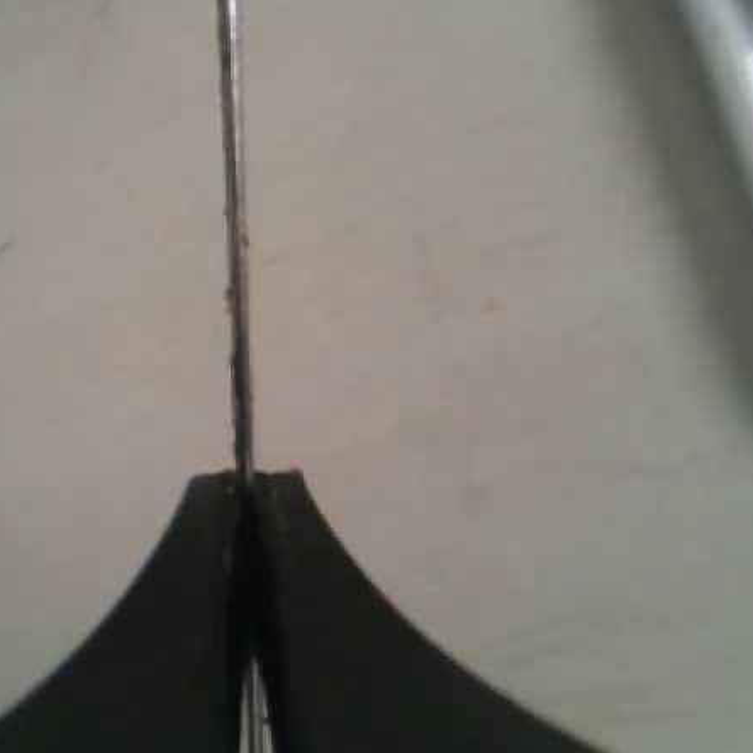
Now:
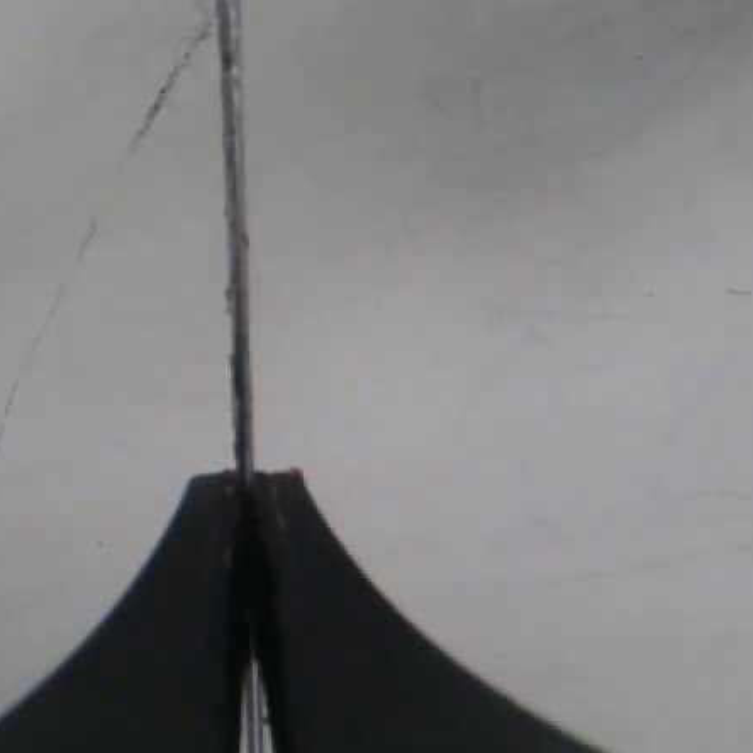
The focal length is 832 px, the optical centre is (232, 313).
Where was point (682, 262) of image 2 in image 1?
[381, 530]
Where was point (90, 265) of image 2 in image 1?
out of view
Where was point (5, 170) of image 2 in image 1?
out of view
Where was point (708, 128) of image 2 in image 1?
[388, 420]
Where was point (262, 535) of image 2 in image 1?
on the gripper
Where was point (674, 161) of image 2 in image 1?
[366, 446]
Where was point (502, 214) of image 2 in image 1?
hidden
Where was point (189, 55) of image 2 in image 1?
out of view
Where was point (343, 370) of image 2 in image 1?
hidden
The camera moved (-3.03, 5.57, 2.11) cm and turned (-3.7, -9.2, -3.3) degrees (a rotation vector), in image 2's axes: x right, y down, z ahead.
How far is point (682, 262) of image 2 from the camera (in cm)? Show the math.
Match in image 1: (381, 530)
Lens distortion: small
With the camera's turn undone = (381, 530) rotated by (3.7, 9.2, 3.3) degrees = (509, 493)
Disparity in y = 493 - 262 = 231 px
Pixels from centre = 493 - 313 = 180 px
Depth = (focal length * move down - pixels from centre * move ahead) / disparity = (832 * 5.57 - 180 * 2.11) / 231 = (4634.24 - 379.8) / 231 = 4254.44 / 231 = 18.4 cm
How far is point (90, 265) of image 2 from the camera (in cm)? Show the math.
Match in image 1: out of view, so can't triangulate
Estimated depth ~ 25.3 cm
